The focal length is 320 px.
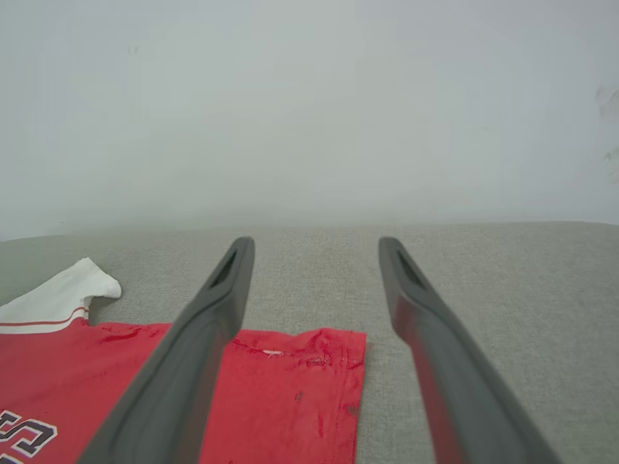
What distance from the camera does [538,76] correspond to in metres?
0.43

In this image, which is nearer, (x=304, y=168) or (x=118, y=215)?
(x=304, y=168)

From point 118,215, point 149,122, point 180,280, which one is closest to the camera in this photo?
point 180,280

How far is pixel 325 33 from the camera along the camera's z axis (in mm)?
446

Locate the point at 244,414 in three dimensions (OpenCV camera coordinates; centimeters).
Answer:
(-4.7, 13.1, 22.5)

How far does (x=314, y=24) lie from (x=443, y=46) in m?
0.18

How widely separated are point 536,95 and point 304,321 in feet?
1.53

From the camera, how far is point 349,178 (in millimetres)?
566

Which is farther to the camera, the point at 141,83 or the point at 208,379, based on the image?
the point at 141,83

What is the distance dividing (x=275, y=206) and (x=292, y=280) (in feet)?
0.99

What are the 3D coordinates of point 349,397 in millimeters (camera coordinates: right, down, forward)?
(28, 117, 222)

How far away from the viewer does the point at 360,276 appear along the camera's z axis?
334 mm

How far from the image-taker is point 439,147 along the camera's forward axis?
510mm

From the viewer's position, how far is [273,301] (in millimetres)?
317

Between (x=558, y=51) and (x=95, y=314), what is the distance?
0.67 m

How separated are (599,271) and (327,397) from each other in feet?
0.97

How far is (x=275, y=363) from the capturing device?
0.26 meters

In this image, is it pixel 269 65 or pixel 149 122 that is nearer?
pixel 269 65

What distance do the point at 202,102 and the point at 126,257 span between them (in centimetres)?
28.0

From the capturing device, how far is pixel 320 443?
0.668 feet

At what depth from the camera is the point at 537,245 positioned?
13.72 inches

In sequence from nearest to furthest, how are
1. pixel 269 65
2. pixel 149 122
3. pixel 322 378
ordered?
pixel 322 378, pixel 269 65, pixel 149 122

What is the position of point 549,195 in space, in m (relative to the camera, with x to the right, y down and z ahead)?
(0.410, -0.063, 0.526)
